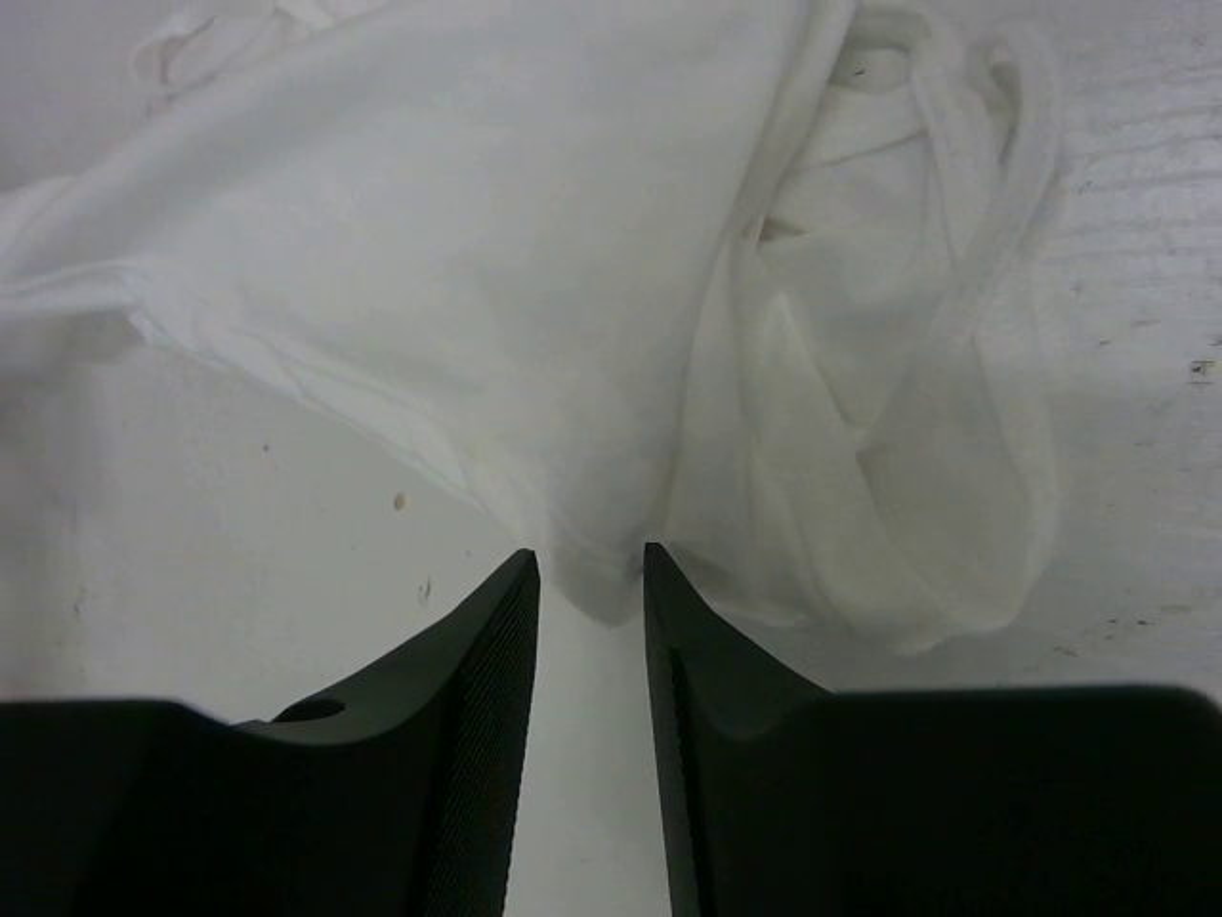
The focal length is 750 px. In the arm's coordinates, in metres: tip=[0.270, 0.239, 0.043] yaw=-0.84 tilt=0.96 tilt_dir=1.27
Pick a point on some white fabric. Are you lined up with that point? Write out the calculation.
White fabric: pixel (642, 281)
Spot straight below the gripper: (634, 549)
Error right in the image: about 0.005 m
Error up in the image: about 0.056 m
Image right, in the arm's axes = (cos(yaw), sin(yaw)) = (cos(-0.84), sin(-0.84)) = (0.667, -0.745)
Image up, in the arm's axes = (-sin(yaw), cos(yaw)) = (0.745, 0.667)
Move = error right * image right + error up * image up = 0.005 * (0.667, -0.745) + 0.056 * (0.745, 0.667) = (0.045, 0.034) m
New position = tip + move = (0.270, 0.239) + (0.045, 0.034) = (0.315, 0.273) m
Distance to move = sqrt(0.045^2 + 0.034^2) = 0.056 m
Lined up (within 0.02 m)? 0.056 >= 0.02, so no
